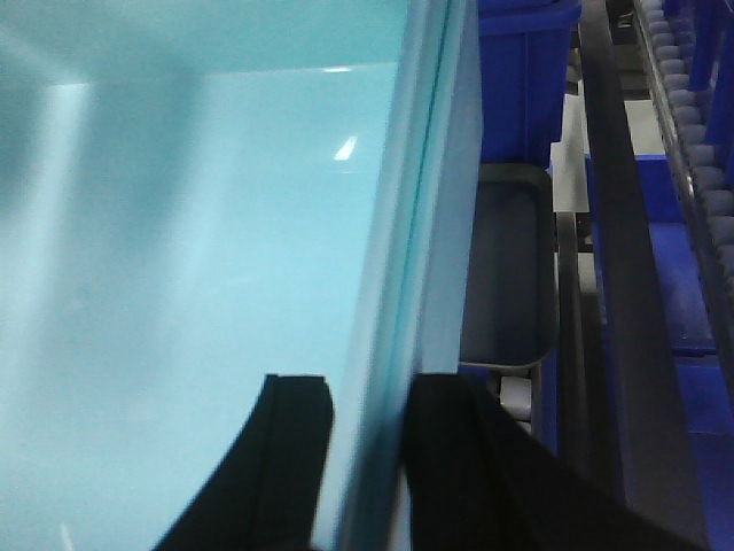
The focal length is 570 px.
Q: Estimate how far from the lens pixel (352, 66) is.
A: I'd estimate 24 centimeters.
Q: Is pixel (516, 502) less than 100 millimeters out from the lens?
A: Yes
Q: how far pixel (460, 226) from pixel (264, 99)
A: About 11 centimeters, straight-line.
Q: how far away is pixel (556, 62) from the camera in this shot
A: The camera is 47 centimeters from pixel (556, 62).
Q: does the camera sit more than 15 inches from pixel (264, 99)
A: No
